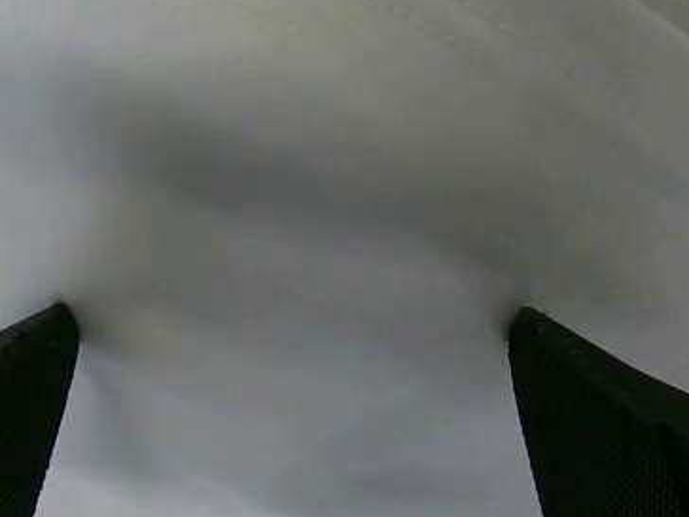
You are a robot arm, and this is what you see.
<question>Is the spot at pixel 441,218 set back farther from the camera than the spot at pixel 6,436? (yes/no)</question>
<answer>yes</answer>
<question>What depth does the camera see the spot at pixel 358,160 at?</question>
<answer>131 mm</answer>
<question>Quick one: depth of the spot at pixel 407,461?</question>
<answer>167 mm</answer>
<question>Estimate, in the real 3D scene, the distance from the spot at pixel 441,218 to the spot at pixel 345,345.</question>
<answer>33 mm</answer>
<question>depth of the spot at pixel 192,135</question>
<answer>128 mm</answer>
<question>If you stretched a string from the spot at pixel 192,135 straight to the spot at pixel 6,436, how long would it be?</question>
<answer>57 mm</answer>
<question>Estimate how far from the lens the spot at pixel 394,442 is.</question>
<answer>164 mm</answer>
